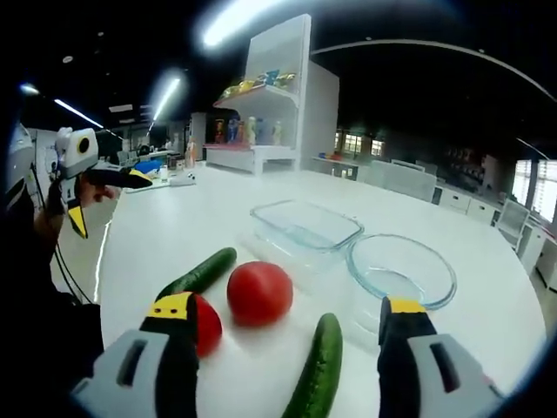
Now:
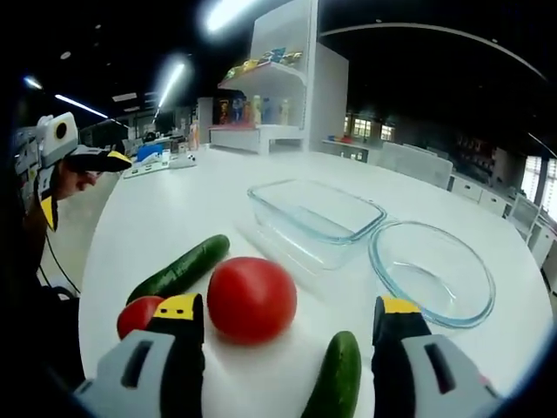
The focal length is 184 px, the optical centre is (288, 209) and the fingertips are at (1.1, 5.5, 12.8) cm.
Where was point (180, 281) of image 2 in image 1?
[201, 283]
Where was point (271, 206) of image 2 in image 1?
[268, 223]
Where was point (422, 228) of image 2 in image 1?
[395, 239]
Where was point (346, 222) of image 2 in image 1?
[330, 235]
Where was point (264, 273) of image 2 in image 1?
[270, 272]
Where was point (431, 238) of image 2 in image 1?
[402, 247]
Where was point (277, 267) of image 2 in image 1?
[278, 269]
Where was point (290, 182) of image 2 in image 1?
[285, 203]
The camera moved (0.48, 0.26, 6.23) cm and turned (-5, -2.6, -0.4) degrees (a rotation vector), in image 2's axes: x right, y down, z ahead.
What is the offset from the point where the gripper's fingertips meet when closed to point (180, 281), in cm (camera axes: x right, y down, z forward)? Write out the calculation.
Same point in image 1: (201, 283)
Lens distortion: too large to triangulate
Estimated depth ≈ 15.4 cm
Right of the camera ≈ -11.0 cm
Down from the camera ≈ 7.4 cm
Offset = (right, down, depth) − fingertips = (-11.0, 7.4, 15.4) − (1.1, 5.5, 12.8) = (-12.1, 1.9, 2.6) cm
Between the fingers? no
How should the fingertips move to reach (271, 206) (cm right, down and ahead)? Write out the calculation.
Same point in image 1: (268, 223)
Lens distortion: small
Without the rotation = (268, 223) rotated by (5, 2.6, 0.4) degrees = (276, 207)
Parallax in x = 276 − 271 = 5 px, too small to triangulate
Estimated depth ≈ 23.0 cm
Right of the camera = (x − centre x) × depth / focal length = (271 − 288) × 23.0 / 184 = -2.1 cm
Down from the camera = (y − centre y) × depth / focal length = (206 − 209) × 23.0 / 184 = -0.4 cm
Offset = (right, down, depth) − fingertips = (-2.1, -0.4, 23.0) − (1.1, 5.5, 12.8) = (-3.2, -5.9, 10.2) cm
Between the fingers? no
